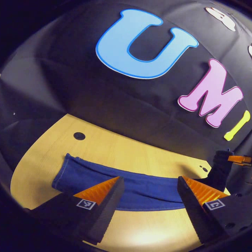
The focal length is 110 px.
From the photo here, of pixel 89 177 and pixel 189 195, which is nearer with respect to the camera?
pixel 189 195

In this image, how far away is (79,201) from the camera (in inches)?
2.83

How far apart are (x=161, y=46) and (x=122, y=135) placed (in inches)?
18.55

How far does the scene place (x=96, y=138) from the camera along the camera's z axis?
18.37 inches

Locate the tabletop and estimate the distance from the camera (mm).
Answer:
(103, 146), 448 mm

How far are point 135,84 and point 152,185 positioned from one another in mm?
436

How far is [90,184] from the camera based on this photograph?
277 millimetres

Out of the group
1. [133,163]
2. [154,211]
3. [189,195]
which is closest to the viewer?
[189,195]

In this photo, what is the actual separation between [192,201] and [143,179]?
0.344m

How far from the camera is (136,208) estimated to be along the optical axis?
0.257m

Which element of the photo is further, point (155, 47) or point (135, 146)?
point (135, 146)

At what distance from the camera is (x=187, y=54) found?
288mm

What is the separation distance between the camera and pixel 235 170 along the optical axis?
0.464 m

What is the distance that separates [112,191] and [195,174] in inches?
25.79

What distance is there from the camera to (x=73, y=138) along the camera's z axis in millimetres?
409

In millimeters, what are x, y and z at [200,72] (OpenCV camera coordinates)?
(276, -250, 319)

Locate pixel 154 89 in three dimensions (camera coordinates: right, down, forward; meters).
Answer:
(0.101, -0.158, 0.389)

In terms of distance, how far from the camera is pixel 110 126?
1.694 feet
